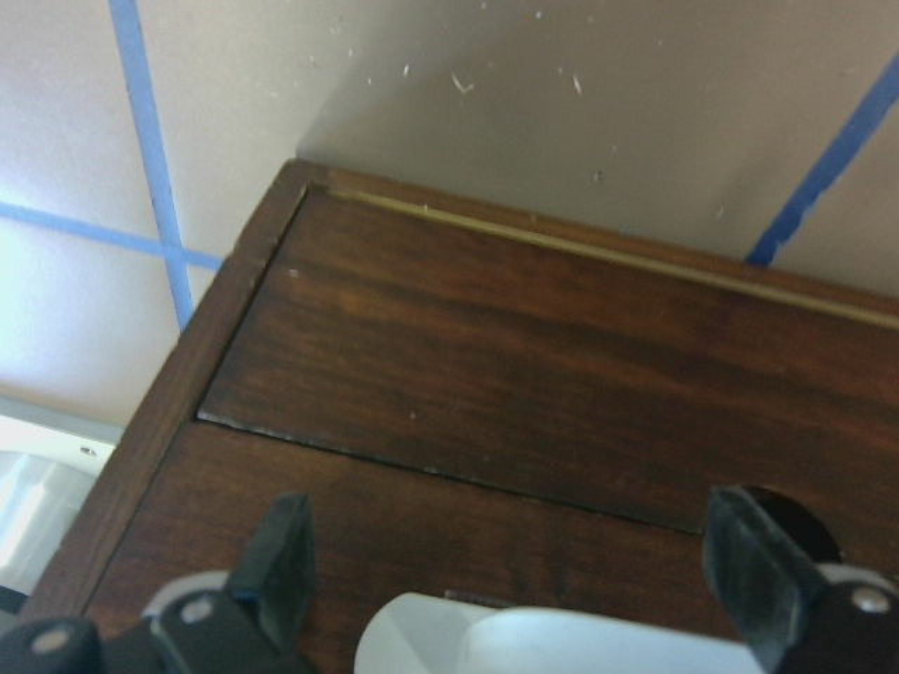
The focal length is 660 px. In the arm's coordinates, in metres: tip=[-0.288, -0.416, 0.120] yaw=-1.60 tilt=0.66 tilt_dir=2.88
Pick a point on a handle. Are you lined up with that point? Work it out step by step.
Handle: pixel (562, 639)
Going straight down, the gripper lands at: (553, 186)
Gap right in the image ≈ 0.018 m
Gap up in the image ≈ -0.037 m
Image right, in the arm's axes = (cos(yaw), sin(yaw)) = (cos(-1.60), sin(-1.60)) = (-0.029, -1.000)
Image up, in the arm's axes = (-sin(yaw), cos(yaw)) = (1.000, -0.029)
Move = gap right · image right + gap up · image up = 0.018 · (-0.029, -1.000) + (-0.037) · (1.000, -0.029) = (-0.038, -0.017) m
Target = tip + move = (-0.288, -0.416) + (-0.038, -0.017) = (-0.326, -0.433) m
Distance to move = √((-0.038)² + (-0.017)²) = 0.042 m
Lined up (within 0.02 m)? 0.042 ≥ 0.02, so no
